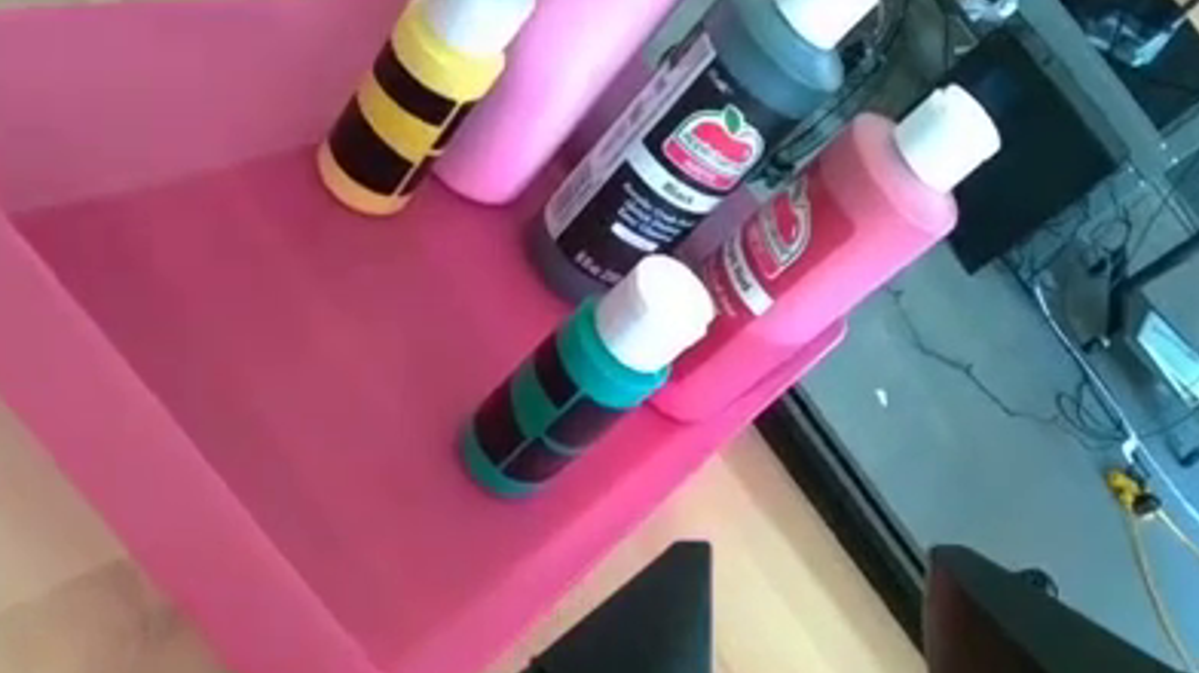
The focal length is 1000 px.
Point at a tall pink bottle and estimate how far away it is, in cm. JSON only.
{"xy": [867, 209], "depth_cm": 32.5}
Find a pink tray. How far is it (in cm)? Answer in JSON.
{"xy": [240, 344], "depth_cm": 29.7}
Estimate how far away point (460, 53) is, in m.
0.306
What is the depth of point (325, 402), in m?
0.306
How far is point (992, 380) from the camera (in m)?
2.540
